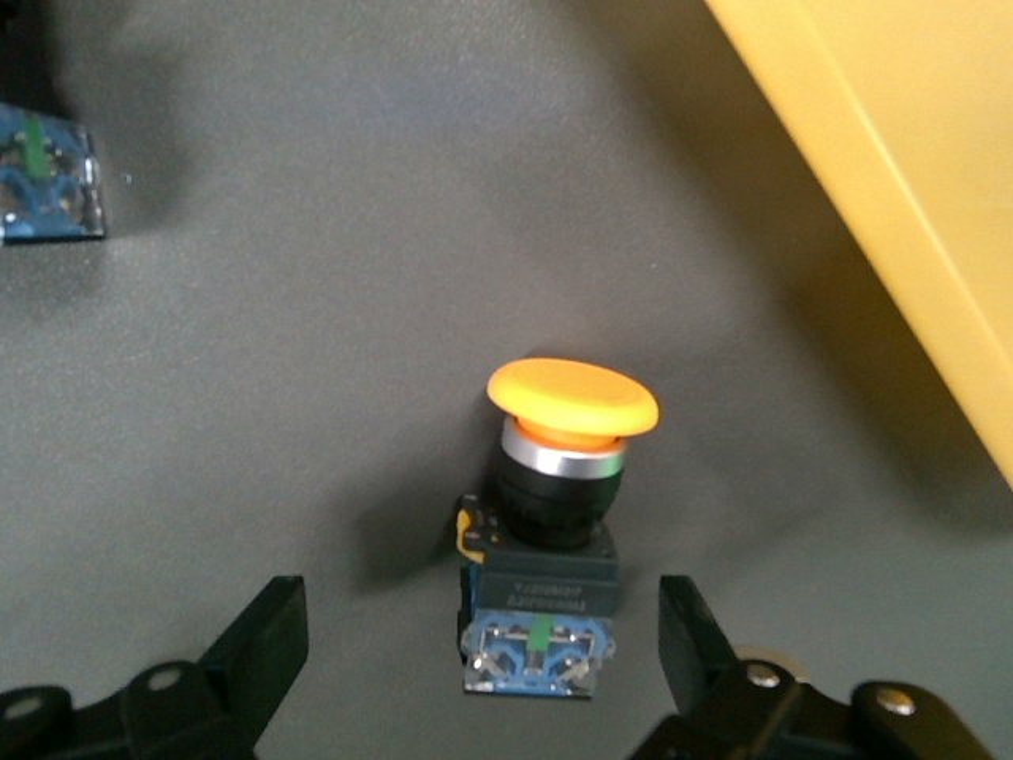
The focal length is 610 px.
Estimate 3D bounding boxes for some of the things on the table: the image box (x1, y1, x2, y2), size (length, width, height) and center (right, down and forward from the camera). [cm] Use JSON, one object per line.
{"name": "blue electrical contact block", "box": [457, 496, 619, 698], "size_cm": [4.5, 3.6, 2.7], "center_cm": [0.6, 5.3, 15.5]}

